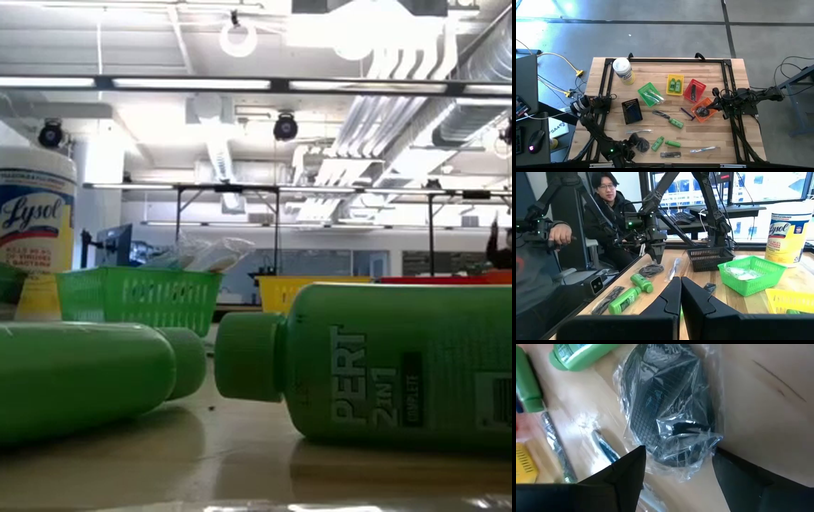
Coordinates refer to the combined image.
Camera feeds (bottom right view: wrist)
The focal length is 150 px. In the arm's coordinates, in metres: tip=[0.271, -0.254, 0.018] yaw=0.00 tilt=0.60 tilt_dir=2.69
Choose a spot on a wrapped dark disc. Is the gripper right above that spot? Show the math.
Wrapped dark disc: pixel (665, 409)
Where the gripper would land: (679, 455)
Gap right in the image ≈ -0.009 m
Gap up in the image ≈ 0.033 m
Image right, in the arm's axes = (cos(yaw), sin(yaw)) = (cos(0.00), sin(0.00)) = (1.000, 0.000)
Image up, in the arm's axes = (-sin(yaw), cos(yaw)) = (0.000, 1.000)
Move = gap right × image right + gap up × image up = -0.009 × (1.000, 0.000) + 0.033 × (0.000, 1.000) = (-0.009, 0.033) m
New position = tip + move = (0.271, -0.254) + (-0.009, 0.033) = (0.262, -0.221) m
Length of the move = √((-0.009)² + 0.033²) = 0.034 m
Lined up (within 0.02 m)? 0.034 ≥ 0.02, so no
